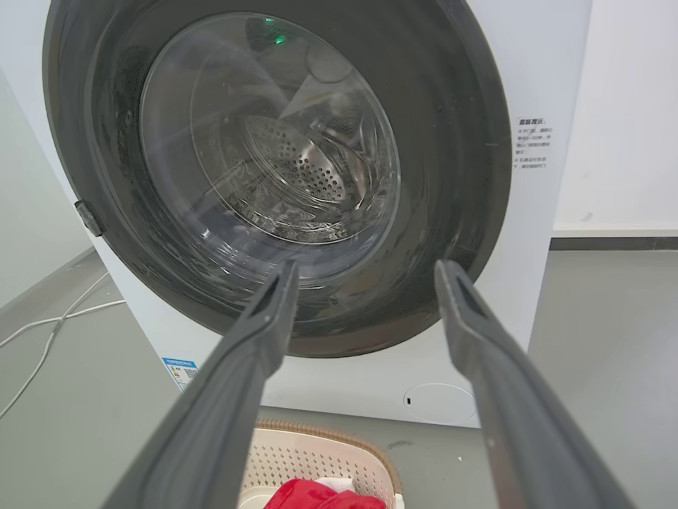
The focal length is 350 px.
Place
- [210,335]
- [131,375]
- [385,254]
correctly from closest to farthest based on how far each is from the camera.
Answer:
[385,254] → [210,335] → [131,375]

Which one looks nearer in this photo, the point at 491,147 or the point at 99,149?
the point at 491,147

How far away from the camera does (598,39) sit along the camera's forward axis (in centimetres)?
69.4

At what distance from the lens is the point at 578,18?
25.3cm

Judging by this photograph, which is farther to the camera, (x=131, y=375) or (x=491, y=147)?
(x=131, y=375)

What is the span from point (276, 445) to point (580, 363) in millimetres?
602

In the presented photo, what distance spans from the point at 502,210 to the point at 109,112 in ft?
1.38

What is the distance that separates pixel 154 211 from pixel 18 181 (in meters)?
1.03

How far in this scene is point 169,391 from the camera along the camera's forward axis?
79.2 centimetres

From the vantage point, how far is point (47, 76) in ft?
1.19

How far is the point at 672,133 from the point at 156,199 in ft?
3.58

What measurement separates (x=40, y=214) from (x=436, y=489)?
1435 millimetres

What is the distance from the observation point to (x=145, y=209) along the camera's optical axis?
453 mm

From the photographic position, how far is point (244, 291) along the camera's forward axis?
0.48m

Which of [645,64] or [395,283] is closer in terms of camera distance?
[395,283]

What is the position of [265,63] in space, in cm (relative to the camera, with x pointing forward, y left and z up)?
(35.8, 7.6, 19.6)

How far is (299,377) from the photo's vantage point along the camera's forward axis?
606mm

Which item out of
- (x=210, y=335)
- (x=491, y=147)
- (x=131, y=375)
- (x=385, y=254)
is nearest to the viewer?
(x=491, y=147)

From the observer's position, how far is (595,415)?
578 millimetres

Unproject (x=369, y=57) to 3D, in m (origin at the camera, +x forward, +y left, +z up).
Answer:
(0.288, -0.025, 0.166)

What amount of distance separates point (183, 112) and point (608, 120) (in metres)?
0.91

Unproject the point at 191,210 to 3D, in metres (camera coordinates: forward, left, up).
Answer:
(0.472, 0.196, 0.059)

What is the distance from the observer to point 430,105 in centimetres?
28.8
